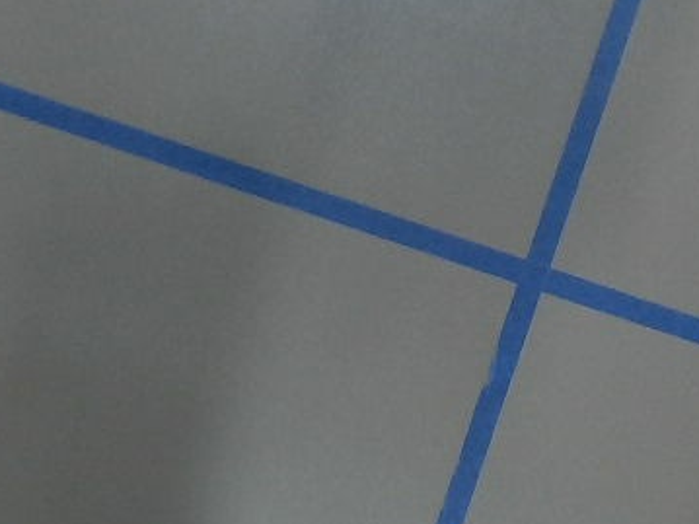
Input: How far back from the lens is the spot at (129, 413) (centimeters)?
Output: about 34.0 centimeters
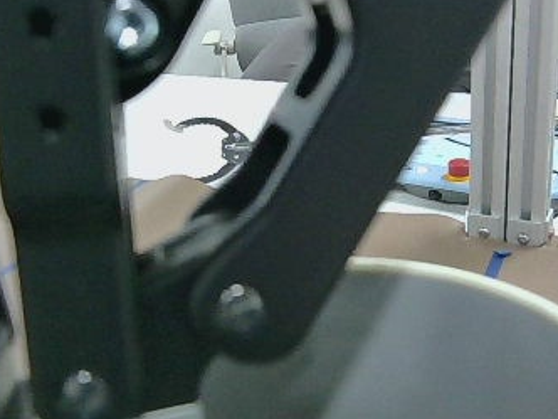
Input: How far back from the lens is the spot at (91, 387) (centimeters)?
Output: about 8.8 centimeters
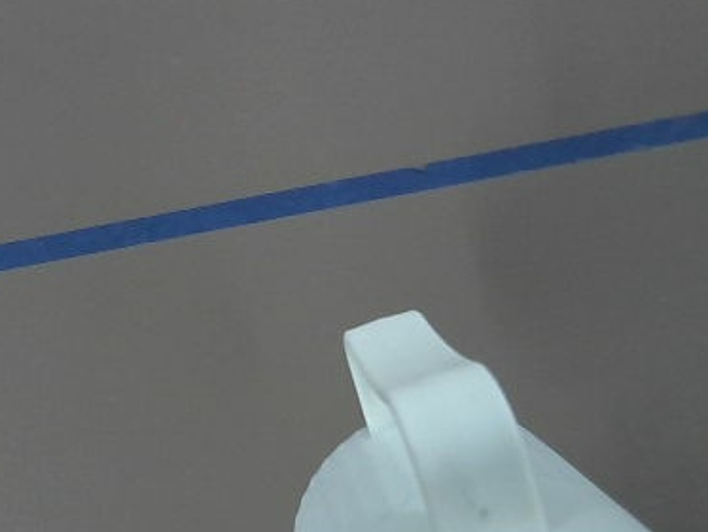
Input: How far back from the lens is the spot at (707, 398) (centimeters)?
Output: about 35.2 centimeters
